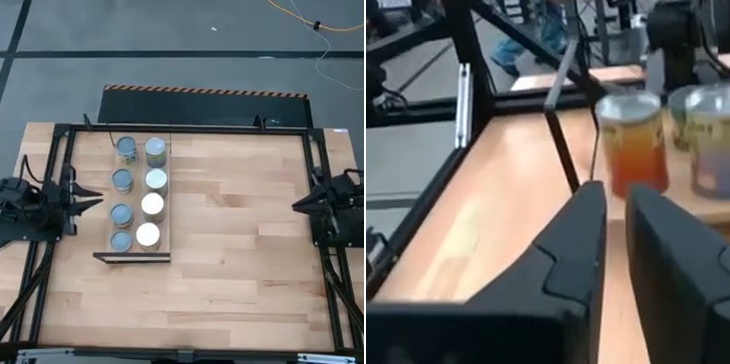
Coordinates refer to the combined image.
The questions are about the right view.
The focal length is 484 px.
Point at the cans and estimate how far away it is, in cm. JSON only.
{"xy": [717, 141], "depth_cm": 45.9}
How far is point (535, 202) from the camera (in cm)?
62.2
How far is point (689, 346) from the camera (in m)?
0.063
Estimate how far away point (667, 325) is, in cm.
7.2
